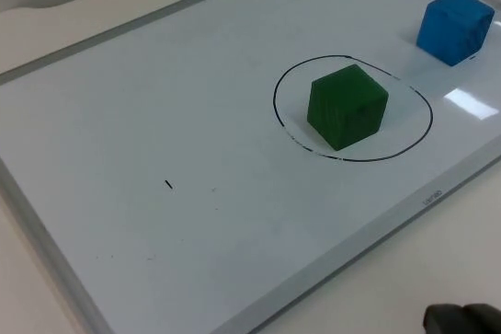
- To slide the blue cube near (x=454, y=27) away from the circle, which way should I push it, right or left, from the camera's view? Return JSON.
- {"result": "right"}
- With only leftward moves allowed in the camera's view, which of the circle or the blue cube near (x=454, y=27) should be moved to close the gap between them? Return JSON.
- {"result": "the blue cube"}
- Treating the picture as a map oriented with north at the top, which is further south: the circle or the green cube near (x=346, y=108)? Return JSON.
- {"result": "the circle"}
